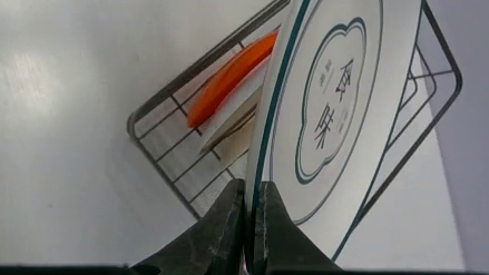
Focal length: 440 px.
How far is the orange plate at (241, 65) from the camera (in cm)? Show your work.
True span ≈ 12.3 cm
Edges: (187, 121), (273, 31)
Apparent span = √((273 − 187)² + (121 − 31)²) = 124 px
Distance from the camera = focal length × true span ÷ apparent span = 440 × 12.3 ÷ 124 = 43.6 cm
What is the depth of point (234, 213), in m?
0.110
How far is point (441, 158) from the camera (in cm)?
73.6
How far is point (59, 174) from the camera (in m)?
0.441
